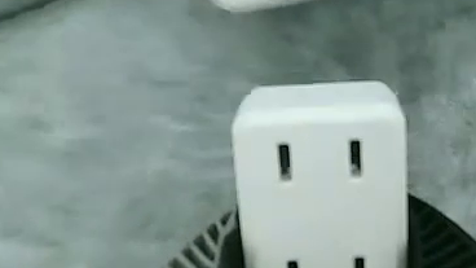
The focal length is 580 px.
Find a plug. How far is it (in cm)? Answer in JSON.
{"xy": [317, 148], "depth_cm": 10.1}
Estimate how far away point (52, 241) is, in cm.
16.7
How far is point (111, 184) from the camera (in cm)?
15.9
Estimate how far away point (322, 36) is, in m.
0.147
